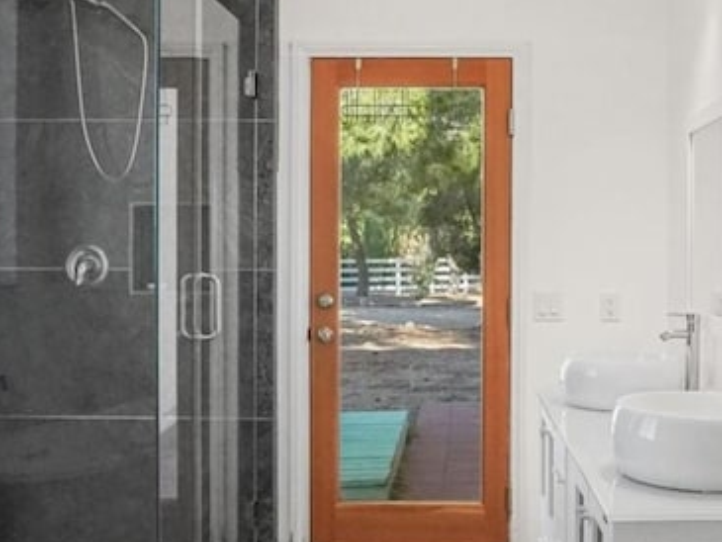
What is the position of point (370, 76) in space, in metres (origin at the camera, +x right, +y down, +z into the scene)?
(0.04, -0.73, 3.68)

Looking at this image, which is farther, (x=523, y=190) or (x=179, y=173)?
(x=523, y=190)

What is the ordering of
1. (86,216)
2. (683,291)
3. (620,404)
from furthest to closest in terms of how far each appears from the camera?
1. (683,291)
2. (86,216)
3. (620,404)

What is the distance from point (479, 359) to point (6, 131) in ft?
5.94

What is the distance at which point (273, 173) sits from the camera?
368 cm

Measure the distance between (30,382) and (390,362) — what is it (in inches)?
52.3

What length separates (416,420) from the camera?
3.74 metres

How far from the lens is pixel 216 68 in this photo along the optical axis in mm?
3336

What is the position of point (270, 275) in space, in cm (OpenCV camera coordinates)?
(-33, 2, 370)

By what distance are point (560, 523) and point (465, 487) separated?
112 cm

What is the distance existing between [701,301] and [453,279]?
3.21 ft

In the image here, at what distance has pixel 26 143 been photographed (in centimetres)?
286

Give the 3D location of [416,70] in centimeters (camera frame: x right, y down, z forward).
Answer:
(21, -75, 367)

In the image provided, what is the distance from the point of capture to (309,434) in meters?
3.76

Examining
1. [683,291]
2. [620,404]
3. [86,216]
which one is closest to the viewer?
[620,404]

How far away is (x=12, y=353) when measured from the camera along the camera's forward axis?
2933 mm

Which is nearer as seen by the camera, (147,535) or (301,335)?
(147,535)

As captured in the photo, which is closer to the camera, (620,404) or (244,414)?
(620,404)

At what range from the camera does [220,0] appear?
145 inches

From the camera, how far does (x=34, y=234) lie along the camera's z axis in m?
2.87

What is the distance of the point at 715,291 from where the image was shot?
2.90 meters

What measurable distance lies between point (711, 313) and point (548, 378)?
2.69ft

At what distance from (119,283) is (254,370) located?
1.01 metres
